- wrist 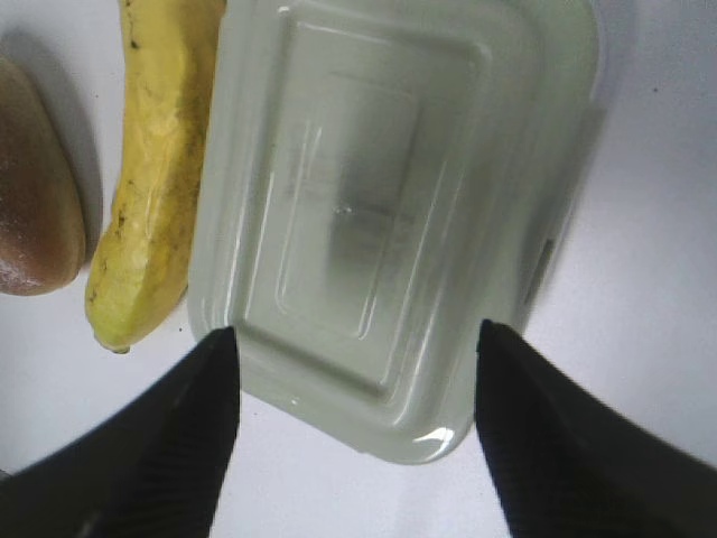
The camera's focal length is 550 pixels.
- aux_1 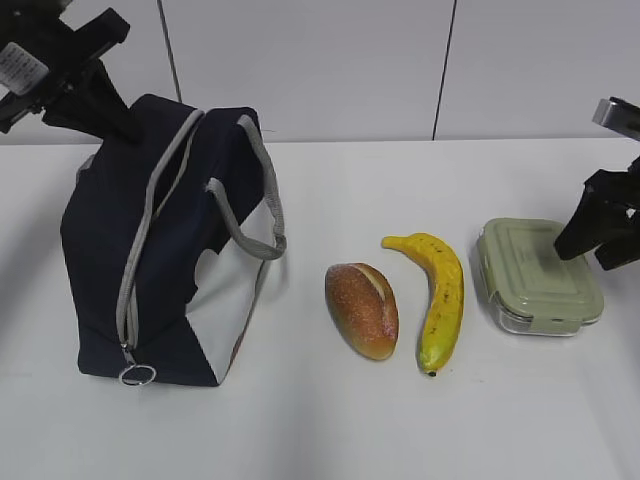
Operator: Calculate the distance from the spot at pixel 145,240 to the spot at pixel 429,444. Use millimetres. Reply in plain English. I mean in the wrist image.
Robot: In the real scene, the spot at pixel 145,240 and the spot at pixel 429,444 are separated by 132 millimeters, point to point.
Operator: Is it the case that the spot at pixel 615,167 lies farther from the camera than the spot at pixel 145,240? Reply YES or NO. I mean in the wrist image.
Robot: NO
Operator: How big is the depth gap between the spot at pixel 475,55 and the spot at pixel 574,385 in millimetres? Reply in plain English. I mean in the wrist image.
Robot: Relative to the camera, the spot at pixel 475,55 is deeper than the spot at pixel 574,385 by 33 millimeters.
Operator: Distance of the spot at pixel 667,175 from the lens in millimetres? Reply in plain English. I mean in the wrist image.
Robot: The spot at pixel 667,175 is at a depth of 166 millimeters.
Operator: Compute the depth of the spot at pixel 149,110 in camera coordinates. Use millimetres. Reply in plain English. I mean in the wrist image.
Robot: Measured from the camera, the spot at pixel 149,110 is 196 millimeters away.
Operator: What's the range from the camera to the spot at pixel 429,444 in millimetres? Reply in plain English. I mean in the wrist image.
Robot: The distance between the lens and the spot at pixel 429,444 is 155 millimeters.
